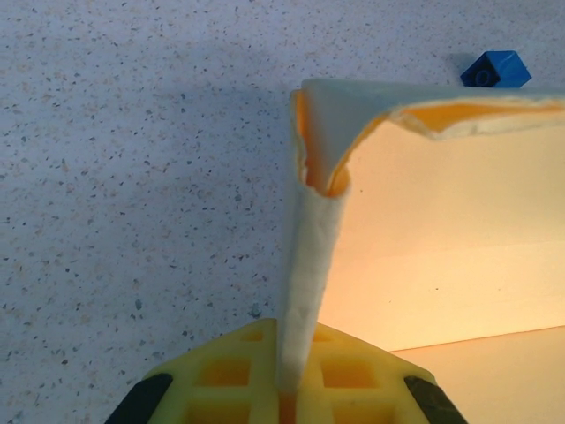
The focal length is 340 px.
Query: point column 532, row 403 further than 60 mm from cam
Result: Yep.
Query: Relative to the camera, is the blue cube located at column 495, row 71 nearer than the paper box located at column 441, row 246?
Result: Nope.
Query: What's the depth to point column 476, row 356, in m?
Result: 0.133
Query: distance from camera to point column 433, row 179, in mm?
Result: 89
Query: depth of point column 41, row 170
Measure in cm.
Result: 19.7
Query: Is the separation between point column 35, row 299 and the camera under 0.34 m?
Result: Yep.
